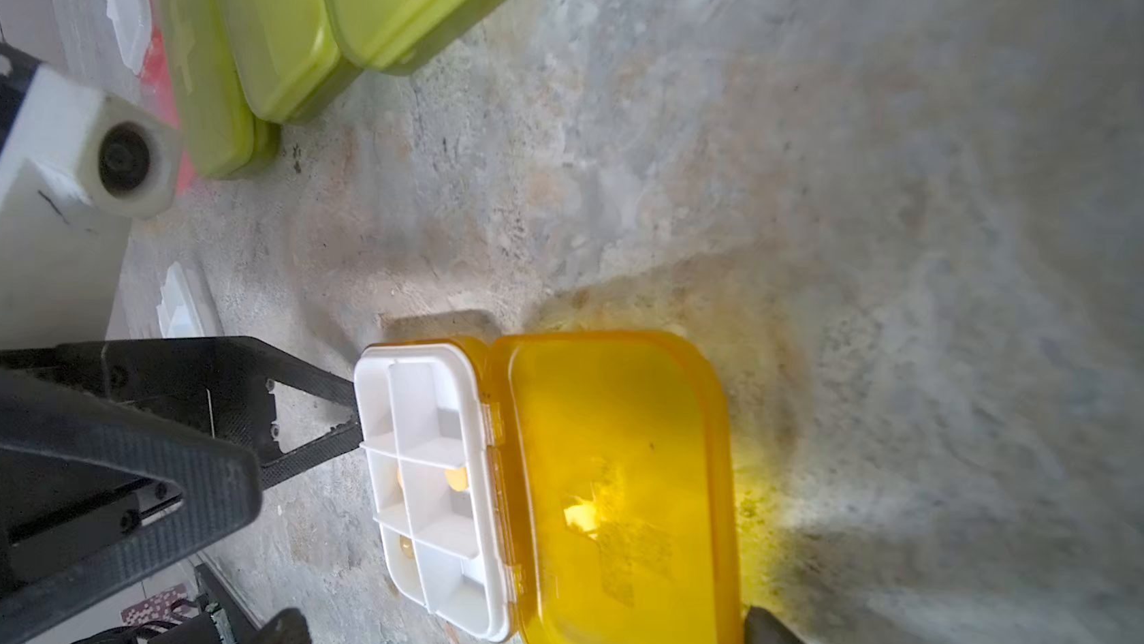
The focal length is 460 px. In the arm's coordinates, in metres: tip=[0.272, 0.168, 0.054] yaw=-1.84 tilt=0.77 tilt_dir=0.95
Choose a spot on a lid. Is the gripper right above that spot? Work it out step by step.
Lid: at (293, 67)
Going straight down, the gripper lands at: (601, 557)
Offset right in the image ≈ -0.118 m
Offset up in the image ≈ 0.128 m
Image right, in the arm's axes = (cos(yaw), sin(yaw)) = (cos(-1.84), sin(-1.84)) = (-0.266, -0.964)
Image up, in the arm's axes = (-sin(yaw), cos(yaw)) = (0.964, -0.266)
Move = offset right * image right + offset up * image up = -0.118 * (-0.266, -0.964) + 0.128 * (0.964, -0.266) = (0.155, 0.080) m
New position = tip + move = (0.272, 0.168) + (0.155, 0.080) = (0.427, 0.248) m
Distance to move = sqrt(0.155^2 + 0.080^2) = 0.174 m
Lined up (within 0.02 m)? 0.174 >= 0.02, so no
